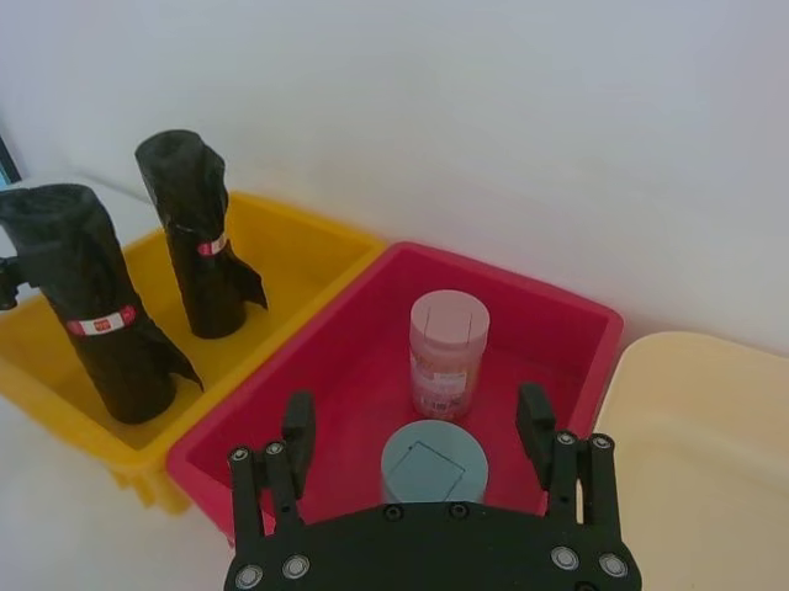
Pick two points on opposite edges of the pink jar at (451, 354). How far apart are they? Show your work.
Physical span ≈ 4.5 cm
Opposite edges: (410, 351), (482, 357)
Span in pixels = sqrt((482 - 410)^2 + (357 - 351)^2) = 72 px
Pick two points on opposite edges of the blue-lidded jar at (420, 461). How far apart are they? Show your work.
Physical span ≈ 4.8 cm
Opposite edges: (381, 462), (486, 460)
Span in pixels = sqrt((486 - 381)^2 + (462 - 460)^2) = 105 px
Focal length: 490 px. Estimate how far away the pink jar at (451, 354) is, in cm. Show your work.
Distance from the camera = focal length * physical span / span in pixels = 490 * 4.5 / 72 = 30.6 cm
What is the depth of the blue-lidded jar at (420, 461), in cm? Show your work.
Distance from the camera = focal length * physical span / span in pixels = 490 * 4.8 / 105 = 22.4 cm
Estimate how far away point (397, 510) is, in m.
0.11
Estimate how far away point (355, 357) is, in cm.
36.9
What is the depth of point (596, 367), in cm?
28.7
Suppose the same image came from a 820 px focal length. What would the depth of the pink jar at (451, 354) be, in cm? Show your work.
Distance from the camera = focal length * physical span / span in pixels = 820 * 4.5 / 72 = 51.2 cm
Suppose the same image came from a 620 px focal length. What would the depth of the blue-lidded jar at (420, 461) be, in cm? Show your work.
Distance from the camera = focal length * physical span / span in pixels = 620 * 4.8 / 105 = 28.3 cm
